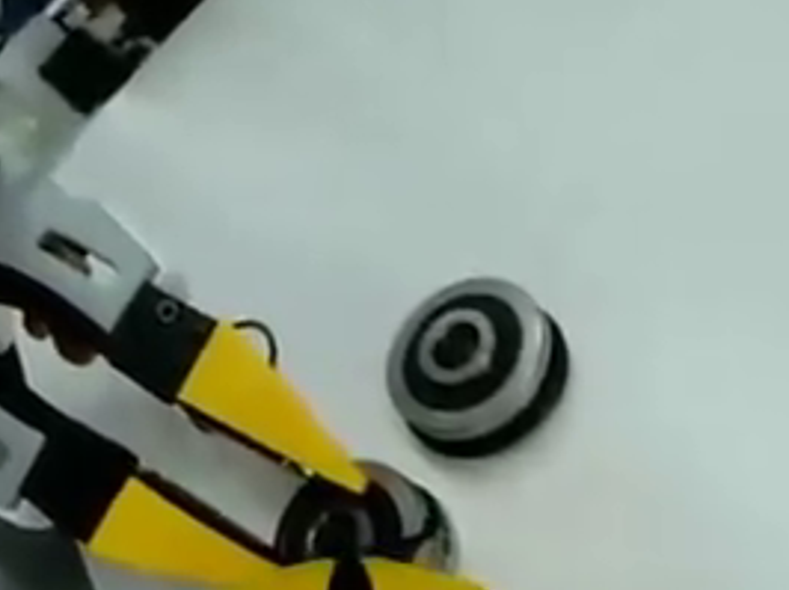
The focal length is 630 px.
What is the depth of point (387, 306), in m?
0.195
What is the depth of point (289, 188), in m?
0.270
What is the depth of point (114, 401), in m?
0.252
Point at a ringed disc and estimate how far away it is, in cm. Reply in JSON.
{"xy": [476, 363], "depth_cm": 13.8}
